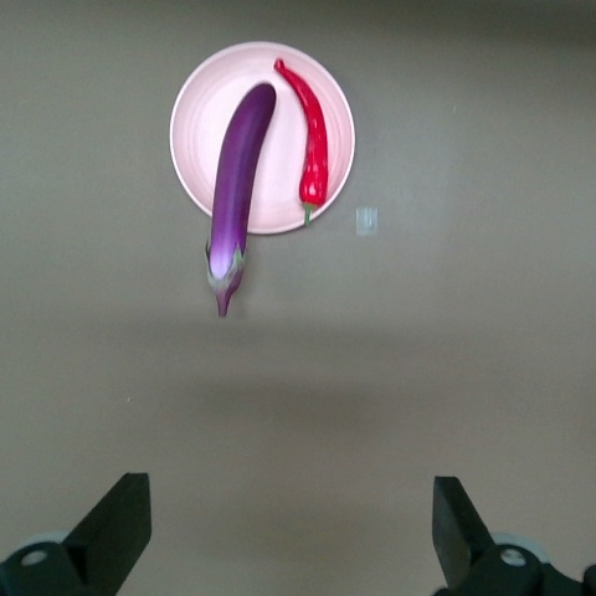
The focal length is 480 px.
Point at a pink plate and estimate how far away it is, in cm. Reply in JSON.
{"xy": [211, 93], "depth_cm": 52.1}
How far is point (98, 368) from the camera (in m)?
0.564
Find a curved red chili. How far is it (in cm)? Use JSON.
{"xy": [313, 189], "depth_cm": 51.8}
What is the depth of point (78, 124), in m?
0.530
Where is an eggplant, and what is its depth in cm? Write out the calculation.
Location: (250, 123)
Edges: (215, 295), (255, 86)
Apparent size = sqrt((255 - 215)^2 + (295 - 86)^2) = 213 px
Actual size: about 22.3 cm
Depth = focal length * actual size / apparent size = 480 * 22.3 / 213 = 50.3 cm
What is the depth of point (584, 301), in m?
0.572
